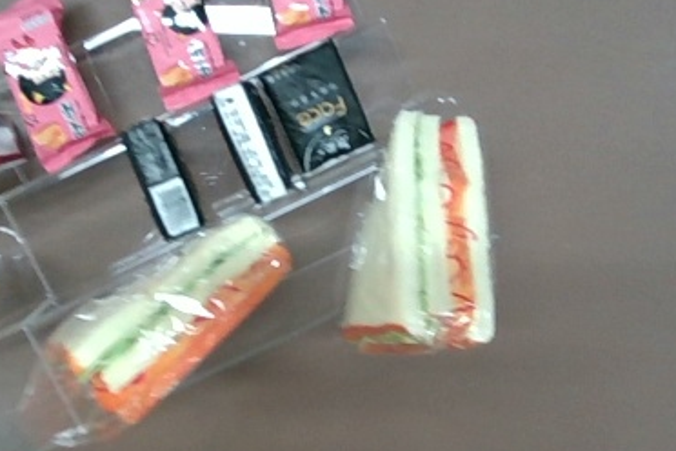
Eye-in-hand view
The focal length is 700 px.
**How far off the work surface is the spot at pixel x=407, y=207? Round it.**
It's 21 centimeters up.

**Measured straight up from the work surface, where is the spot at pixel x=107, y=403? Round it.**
It's 25 centimeters up.

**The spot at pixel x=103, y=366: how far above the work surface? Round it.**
Its height is 26 centimeters.

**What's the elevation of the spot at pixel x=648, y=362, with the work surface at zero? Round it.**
It's 0 centimeters up.

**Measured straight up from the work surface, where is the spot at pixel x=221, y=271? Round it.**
Its height is 19 centimeters.

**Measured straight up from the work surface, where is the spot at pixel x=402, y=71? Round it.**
Its height is 0 centimeters.

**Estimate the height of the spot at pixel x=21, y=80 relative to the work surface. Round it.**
It's 7 centimeters up.

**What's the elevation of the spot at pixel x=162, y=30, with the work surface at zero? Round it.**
Its height is 7 centimeters.

